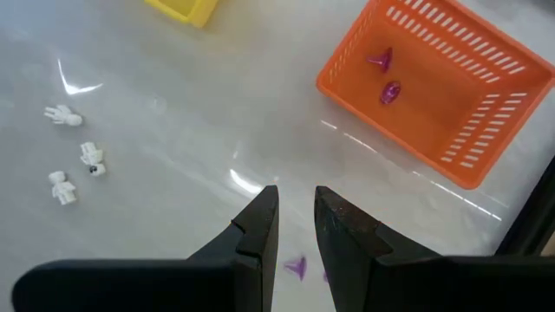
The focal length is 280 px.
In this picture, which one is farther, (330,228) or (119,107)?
(119,107)

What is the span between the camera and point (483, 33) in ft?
0.71

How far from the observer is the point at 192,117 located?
28.5 cm

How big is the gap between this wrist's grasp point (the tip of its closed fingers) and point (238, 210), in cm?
18.9

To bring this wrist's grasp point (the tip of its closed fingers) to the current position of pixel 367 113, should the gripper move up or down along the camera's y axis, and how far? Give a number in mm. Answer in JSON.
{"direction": "up", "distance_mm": 59}

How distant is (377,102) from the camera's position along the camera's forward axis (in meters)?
0.27

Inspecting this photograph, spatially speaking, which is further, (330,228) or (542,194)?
(542,194)

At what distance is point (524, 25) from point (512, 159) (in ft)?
0.42

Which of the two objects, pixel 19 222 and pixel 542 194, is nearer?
pixel 542 194

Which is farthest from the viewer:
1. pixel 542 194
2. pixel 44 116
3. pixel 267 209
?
pixel 44 116

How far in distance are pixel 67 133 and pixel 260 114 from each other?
8.02 inches

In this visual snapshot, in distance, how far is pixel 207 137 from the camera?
11.23 inches

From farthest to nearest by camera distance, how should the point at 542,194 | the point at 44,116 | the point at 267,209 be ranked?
1. the point at 44,116
2. the point at 542,194
3. the point at 267,209

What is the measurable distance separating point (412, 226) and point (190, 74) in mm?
270

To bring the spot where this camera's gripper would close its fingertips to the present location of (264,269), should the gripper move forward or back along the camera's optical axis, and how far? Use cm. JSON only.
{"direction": "back", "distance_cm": 4.7}

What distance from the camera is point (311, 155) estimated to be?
28.2 centimetres

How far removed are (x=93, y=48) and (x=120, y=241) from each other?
0.20m

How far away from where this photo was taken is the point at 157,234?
29.3cm

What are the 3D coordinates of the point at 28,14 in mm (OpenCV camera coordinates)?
(-253, -145, 287)

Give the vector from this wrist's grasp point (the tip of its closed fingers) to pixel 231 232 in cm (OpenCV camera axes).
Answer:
(-2.1, 0.0, -4.0)

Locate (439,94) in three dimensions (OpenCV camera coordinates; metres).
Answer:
(0.159, -0.059, 0.270)

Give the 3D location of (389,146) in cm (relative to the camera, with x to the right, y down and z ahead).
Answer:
(11.4, -0.9, 27.8)

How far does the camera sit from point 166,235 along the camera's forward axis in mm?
293

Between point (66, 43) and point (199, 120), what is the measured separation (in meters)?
0.16

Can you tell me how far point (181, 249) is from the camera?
29.3 centimetres

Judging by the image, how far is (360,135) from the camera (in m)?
0.28

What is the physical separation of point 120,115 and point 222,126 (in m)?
0.11
